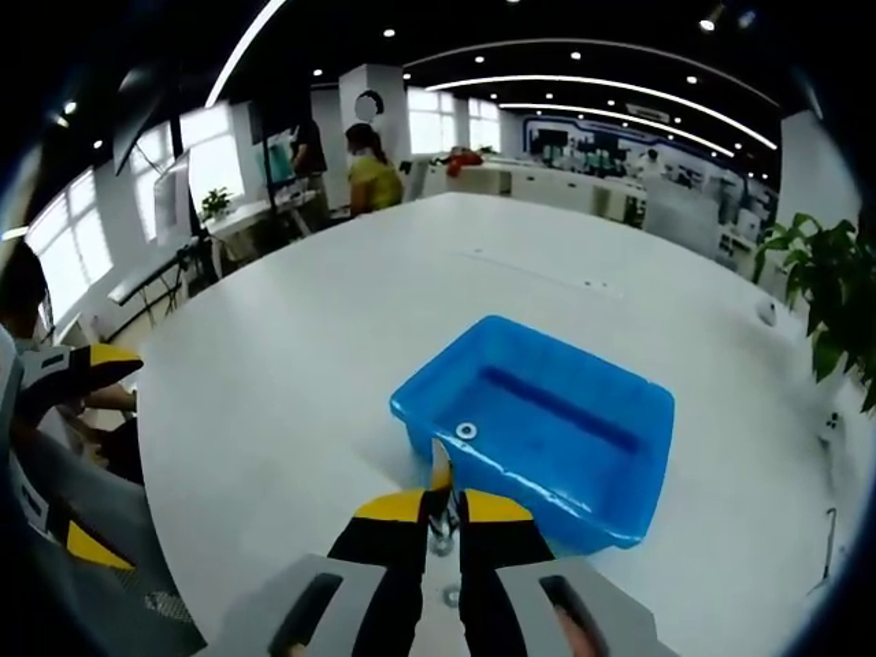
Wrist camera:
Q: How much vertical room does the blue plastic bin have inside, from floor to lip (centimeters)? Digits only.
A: 5.1
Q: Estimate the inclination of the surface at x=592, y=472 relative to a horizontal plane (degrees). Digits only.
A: 1
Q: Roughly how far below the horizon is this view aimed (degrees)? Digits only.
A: 35
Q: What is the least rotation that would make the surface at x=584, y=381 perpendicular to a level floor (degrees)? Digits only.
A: 8
